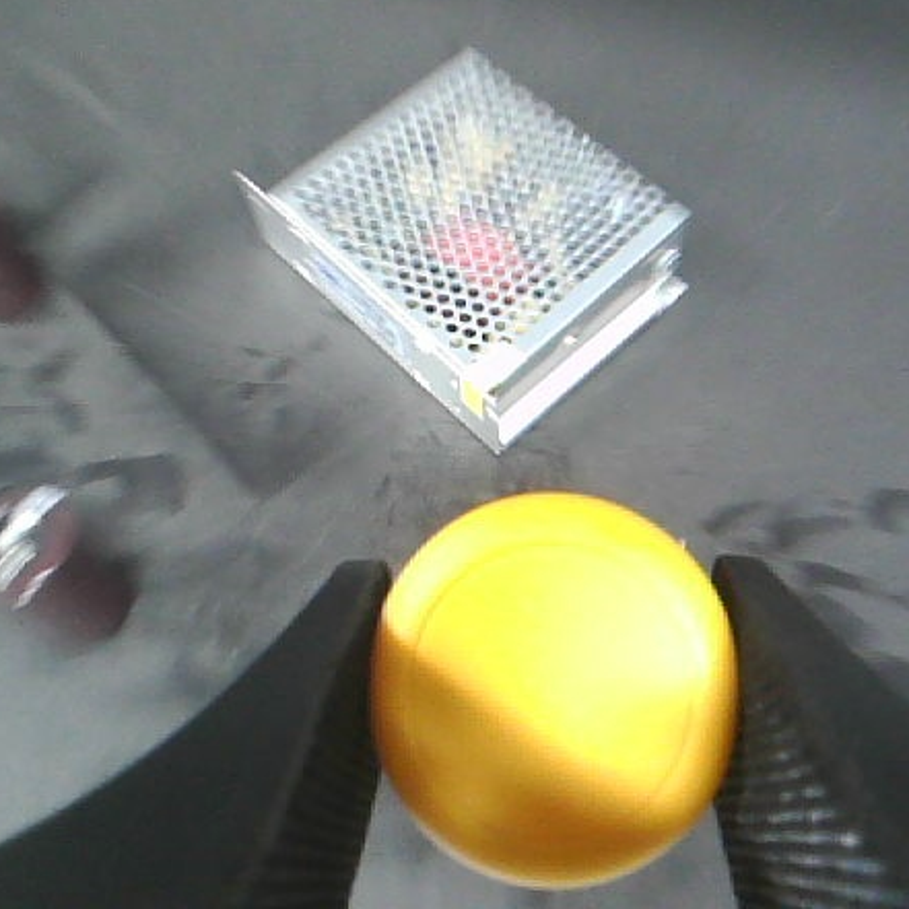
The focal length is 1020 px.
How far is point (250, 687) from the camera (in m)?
0.090
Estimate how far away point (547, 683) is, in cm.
9.3
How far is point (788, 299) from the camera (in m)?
0.435
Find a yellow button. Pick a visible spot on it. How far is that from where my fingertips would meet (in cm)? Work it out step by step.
Where the fingertips would meet: pixel (551, 637), depth ~ 12.0 cm
Yellow button: pixel (557, 677), depth ~ 9.4 cm
Ahead = object depth - fingertip depth = 9.4 - 12.0 = -2.6 cm
Right of the fingertips ~ 0.1 cm
Down from the fingertips ~ -0.3 cm
Total distance = sqrt(ahead**2 + right**2 + down**2) = sqrt((-2.6)**2 + 0.1**2 + (-0.3)**2) = 2.6 cm
